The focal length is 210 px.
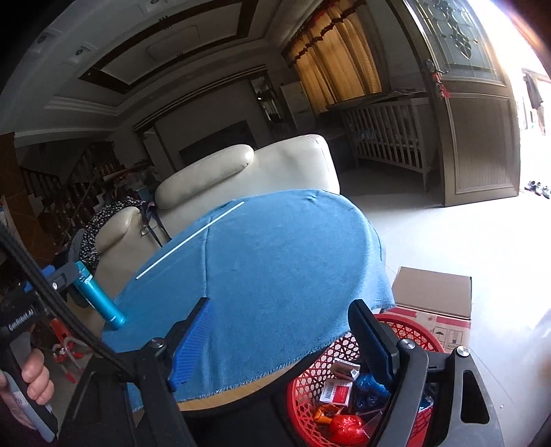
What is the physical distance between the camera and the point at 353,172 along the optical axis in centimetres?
256.1

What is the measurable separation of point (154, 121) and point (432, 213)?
536.3 centimetres

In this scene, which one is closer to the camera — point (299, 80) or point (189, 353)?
point (189, 353)

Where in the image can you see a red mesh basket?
(310,389)

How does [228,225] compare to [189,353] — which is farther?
[228,225]

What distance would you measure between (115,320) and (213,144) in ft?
15.234

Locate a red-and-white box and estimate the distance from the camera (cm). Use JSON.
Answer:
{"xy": [336, 390], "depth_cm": 27.0}

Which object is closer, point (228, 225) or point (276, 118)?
point (228, 225)

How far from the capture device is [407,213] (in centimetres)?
142.3

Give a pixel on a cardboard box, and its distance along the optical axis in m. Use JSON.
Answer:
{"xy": [434, 303], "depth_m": 0.390}

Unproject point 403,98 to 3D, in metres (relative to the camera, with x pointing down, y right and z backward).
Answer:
(-1.200, 1.028, -1.221)

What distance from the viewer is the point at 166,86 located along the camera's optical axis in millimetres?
3057

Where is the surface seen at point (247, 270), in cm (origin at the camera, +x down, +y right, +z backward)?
(6.4, -7.4, -47.8)

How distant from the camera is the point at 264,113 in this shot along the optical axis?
4.215 metres

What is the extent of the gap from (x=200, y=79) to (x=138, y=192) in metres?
2.853

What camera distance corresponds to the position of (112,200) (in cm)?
245.7

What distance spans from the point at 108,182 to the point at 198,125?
92.86 inches

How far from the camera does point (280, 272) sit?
428 millimetres

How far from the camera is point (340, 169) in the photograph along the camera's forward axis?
105.72 inches

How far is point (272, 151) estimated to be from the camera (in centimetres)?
94.2
